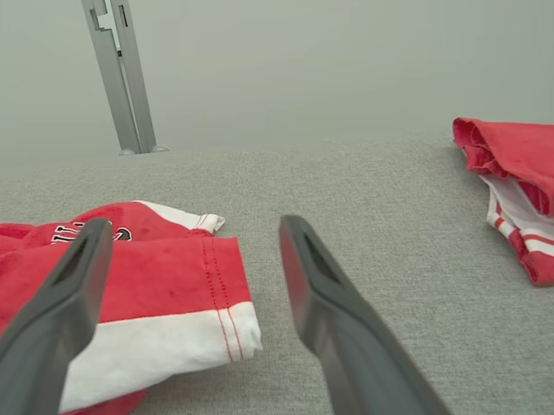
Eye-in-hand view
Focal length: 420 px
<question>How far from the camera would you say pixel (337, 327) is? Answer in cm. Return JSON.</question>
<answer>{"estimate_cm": 8.2}</answer>
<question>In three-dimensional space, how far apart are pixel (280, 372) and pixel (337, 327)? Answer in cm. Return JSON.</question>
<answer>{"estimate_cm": 15.4}</answer>
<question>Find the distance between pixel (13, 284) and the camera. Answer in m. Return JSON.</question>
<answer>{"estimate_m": 0.194}</answer>
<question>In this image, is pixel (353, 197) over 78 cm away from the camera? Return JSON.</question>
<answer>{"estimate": false}</answer>
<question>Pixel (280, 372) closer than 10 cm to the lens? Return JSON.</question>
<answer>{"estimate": false}</answer>
